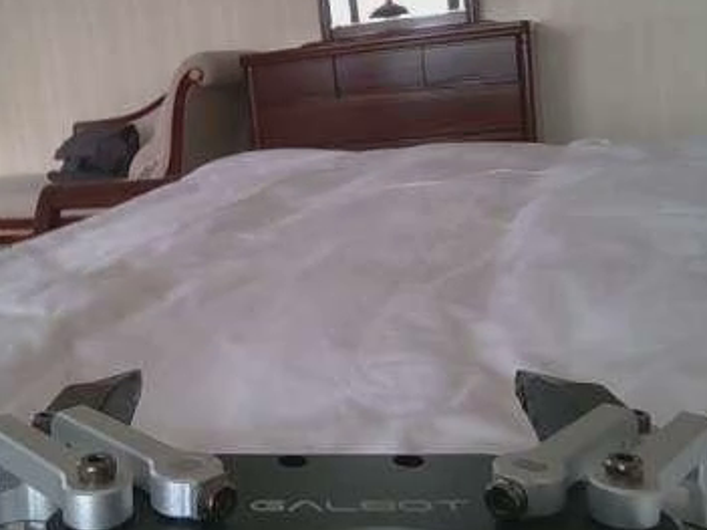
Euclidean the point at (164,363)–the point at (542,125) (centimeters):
304.4
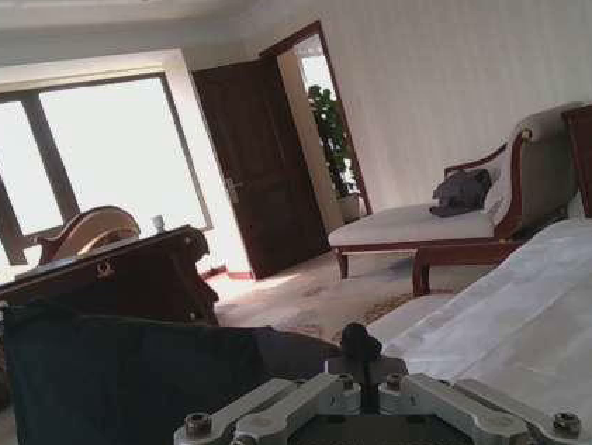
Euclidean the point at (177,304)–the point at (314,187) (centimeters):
231.2
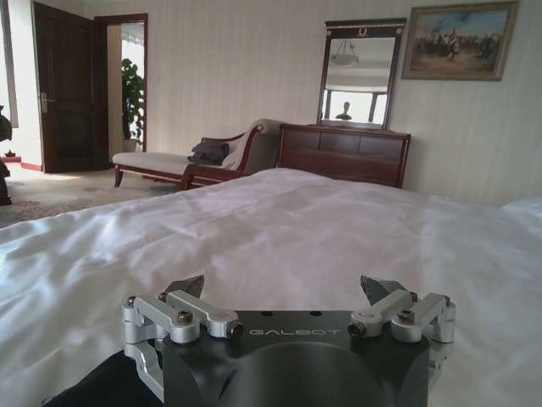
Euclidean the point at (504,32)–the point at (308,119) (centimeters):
176.4
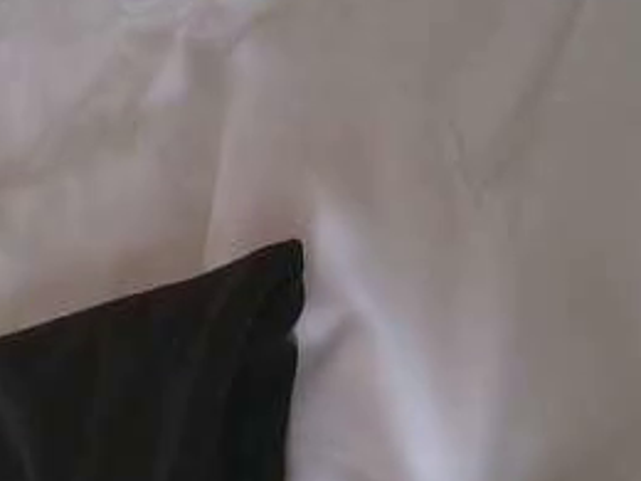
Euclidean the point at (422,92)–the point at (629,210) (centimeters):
8.6
